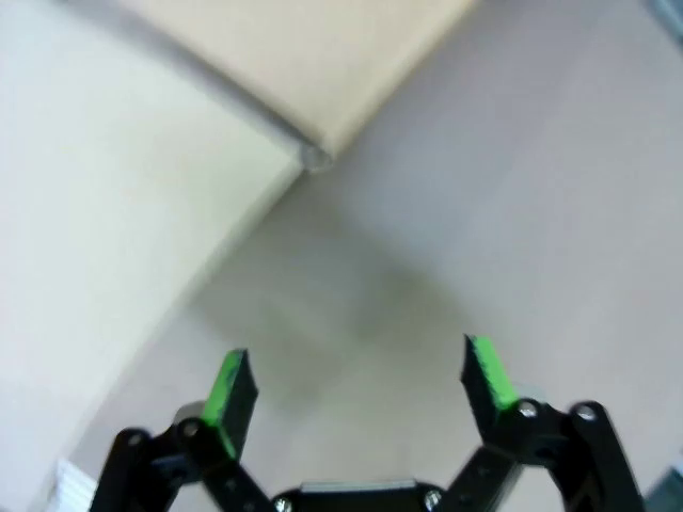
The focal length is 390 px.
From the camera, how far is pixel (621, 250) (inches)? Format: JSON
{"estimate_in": 8.8}

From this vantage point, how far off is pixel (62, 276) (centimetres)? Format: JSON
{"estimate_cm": 10.6}

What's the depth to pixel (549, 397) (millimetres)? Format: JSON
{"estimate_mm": 238}

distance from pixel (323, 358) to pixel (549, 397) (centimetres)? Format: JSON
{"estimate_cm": 16.3}

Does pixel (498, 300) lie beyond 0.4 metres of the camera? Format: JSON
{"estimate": false}

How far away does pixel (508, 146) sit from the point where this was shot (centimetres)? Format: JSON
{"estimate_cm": 21.1}

